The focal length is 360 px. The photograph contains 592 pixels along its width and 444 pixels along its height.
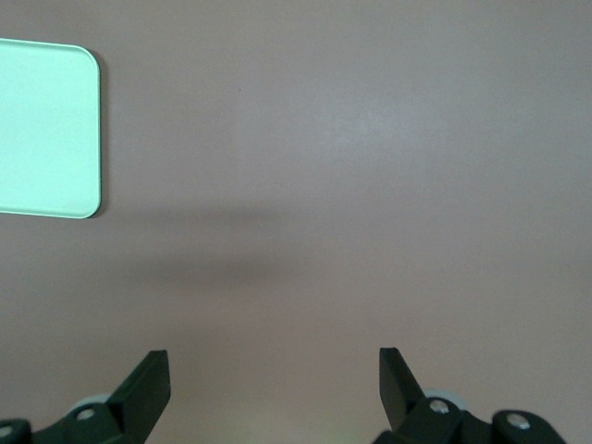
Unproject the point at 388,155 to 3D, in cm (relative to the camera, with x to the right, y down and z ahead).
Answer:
(14.4, -10.8, 57.0)

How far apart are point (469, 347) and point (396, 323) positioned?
13.9cm

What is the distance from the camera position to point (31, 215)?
0.59 metres

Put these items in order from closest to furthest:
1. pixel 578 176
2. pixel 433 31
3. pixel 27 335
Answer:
pixel 433 31 < pixel 578 176 < pixel 27 335

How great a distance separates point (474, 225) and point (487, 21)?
1.026ft

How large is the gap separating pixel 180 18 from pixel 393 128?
36.7 cm

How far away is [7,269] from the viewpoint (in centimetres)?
60.5

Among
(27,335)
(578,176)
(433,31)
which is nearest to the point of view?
(433,31)

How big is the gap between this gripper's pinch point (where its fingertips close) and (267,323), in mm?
470

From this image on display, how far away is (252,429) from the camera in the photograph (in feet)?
2.14

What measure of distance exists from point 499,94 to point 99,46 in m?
0.62

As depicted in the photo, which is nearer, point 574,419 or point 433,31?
point 433,31

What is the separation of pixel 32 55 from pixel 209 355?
0.56 metres

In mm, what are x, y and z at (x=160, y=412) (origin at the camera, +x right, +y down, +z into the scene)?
(-53, 73, 137)

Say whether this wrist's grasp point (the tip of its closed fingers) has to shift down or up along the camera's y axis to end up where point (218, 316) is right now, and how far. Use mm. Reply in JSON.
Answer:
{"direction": "down", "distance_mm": 101}

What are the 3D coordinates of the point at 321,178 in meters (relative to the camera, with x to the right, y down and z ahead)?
(0.037, -0.072, 0.577)

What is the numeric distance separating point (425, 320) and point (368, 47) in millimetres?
456

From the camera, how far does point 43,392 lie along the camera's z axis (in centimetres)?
64.3

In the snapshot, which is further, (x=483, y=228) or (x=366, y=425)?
(x=366, y=425)

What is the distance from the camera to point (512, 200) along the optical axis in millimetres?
581

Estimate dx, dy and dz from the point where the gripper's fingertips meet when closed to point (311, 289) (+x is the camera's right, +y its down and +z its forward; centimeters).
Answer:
(3.3, 5.3, 44.4)

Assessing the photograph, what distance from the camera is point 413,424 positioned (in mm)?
97

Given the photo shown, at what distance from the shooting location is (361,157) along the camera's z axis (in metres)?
0.57

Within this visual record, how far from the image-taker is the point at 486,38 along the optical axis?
0.54 metres

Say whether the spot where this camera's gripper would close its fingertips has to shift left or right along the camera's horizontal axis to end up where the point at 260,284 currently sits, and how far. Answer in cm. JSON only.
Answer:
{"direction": "left", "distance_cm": 5.3}

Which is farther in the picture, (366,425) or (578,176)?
(366,425)

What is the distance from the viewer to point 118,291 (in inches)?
24.06
